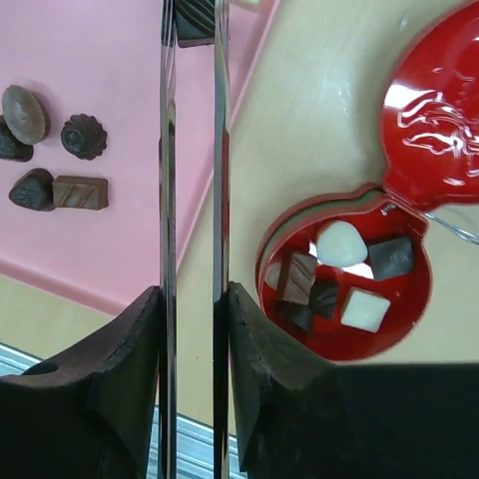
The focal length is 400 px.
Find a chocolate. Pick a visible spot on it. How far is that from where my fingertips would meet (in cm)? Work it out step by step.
Where the fingertips would meet: at (195, 293), depth ≈ 14.9 cm
Chocolate: at (73, 192), depth ≈ 26.2 cm
Ahead = object depth − fingertip depth = 26.2 − 14.9 = 11.3 cm
Right of the fingertips ≈ -8.5 cm
Down from the fingertips ≈ -5.3 cm
Distance = √(ahead² + right² + down²) = √(11.3² + (-8.5)² + (-5.3)²) = 15.1 cm
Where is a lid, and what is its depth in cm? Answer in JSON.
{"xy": [454, 110], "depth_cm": 22.0}
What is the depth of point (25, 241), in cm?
29.5
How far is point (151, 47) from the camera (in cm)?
24.1
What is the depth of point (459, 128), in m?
0.23
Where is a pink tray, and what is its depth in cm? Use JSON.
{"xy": [86, 54], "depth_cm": 24.5}
